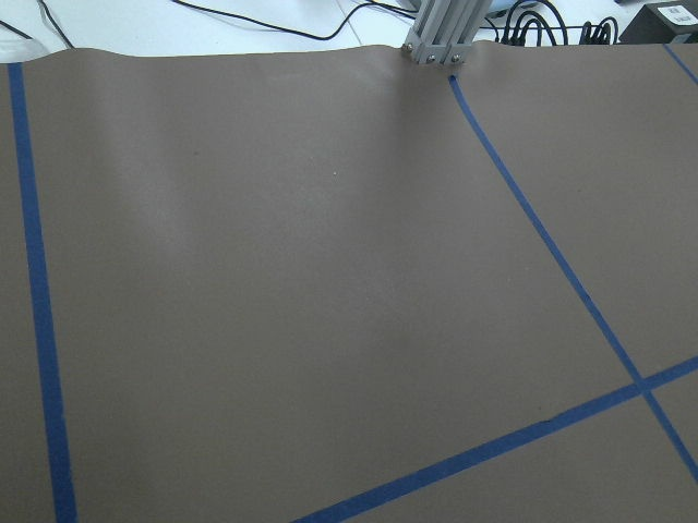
I'd like to know the distance between pixel x=411, y=343 and pixel x=435, y=27. I need it in mm.
approximately 325 mm
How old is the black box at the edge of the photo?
Can't tell from the photo
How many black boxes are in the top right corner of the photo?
Just one
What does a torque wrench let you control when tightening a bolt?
It lets you control how much turning force is applied to the bolt.
Distance from camera: which is greater, pixel x=664, y=472 or the aluminium post at x=436, y=33?
the aluminium post at x=436, y=33
Quick check: how far is the aluminium post at x=436, y=33 from pixel x=640, y=379 in mm?
approximately 371 mm
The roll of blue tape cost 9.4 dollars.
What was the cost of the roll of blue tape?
The roll of blue tape cost 9.4 dollars.
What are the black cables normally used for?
They are normally used to carry power or signals between devices.
If I'm looking through this camera, how far away is pixel x=402, y=134 in mm?
approximately 479 mm
